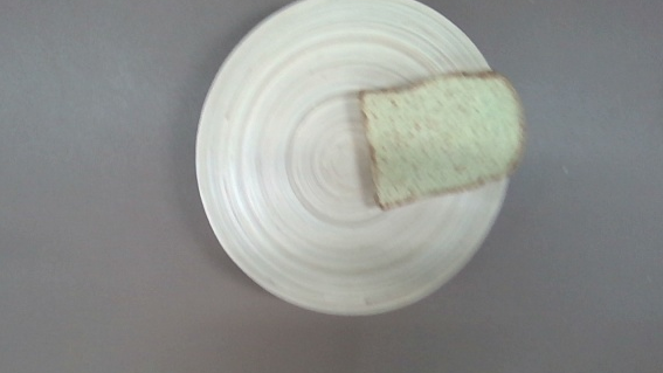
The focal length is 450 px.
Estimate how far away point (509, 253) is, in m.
0.52
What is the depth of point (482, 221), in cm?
46.4
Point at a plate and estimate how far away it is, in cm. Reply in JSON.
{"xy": [283, 160], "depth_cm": 44.9}
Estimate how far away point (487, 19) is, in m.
0.46
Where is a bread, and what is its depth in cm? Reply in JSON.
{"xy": [444, 133], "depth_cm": 42.9}
